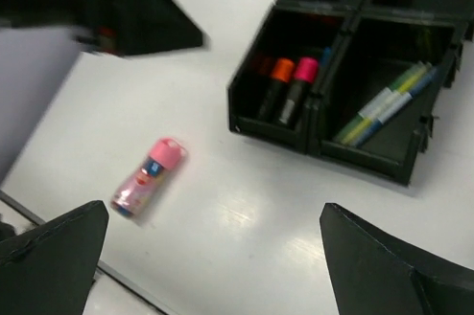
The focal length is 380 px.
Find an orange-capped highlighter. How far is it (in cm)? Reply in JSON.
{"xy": [285, 66], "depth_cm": 53.9}
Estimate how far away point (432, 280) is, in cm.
7.3
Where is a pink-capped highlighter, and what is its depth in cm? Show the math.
Location: (131, 197)
Edges: (119, 212), (175, 142)
Apparent span = √((175 - 119)² + (212 - 142)²) = 90 px
Physical span ≈ 13.1 cm
Depth = focal length × physical span / apparent span = 380 × 13.1 / 90 = 55.3 cm
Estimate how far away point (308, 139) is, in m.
0.45
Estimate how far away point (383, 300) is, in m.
0.09
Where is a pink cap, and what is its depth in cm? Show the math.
Location: (167, 151)
Edges: (155, 143), (178, 161)
Apparent span = √((178 - 155)² + (161 - 143)²) = 29 px
Physical span ≈ 4.4 cm
Depth = focal length × physical span / apparent span = 380 × 4.4 / 29 = 57.7 cm
